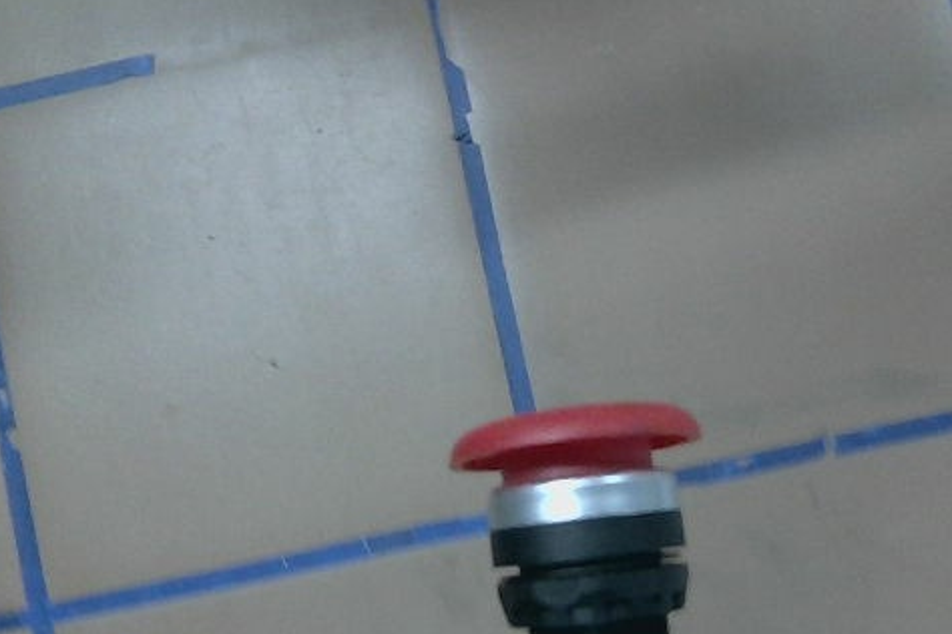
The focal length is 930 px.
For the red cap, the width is 1.0cm.
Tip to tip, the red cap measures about 3.7cm.
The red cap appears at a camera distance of 13.2cm.
